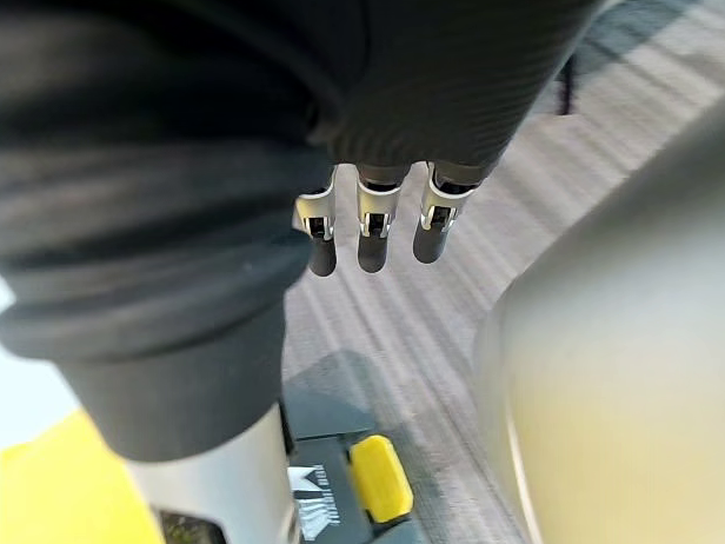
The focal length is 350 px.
Between the spot at <577, 529> and the yellow foot pedal at <381, 478>, the one that comes first in depth is the spot at <577, 529>.
By my estimate, the spot at <399, 387> is 62.0 centimetres from the camera.
The camera's distance to the spot at <624, 503> comes out to 9.8 centimetres.
The depth of the spot at <432, 100> is 6.4 centimetres.
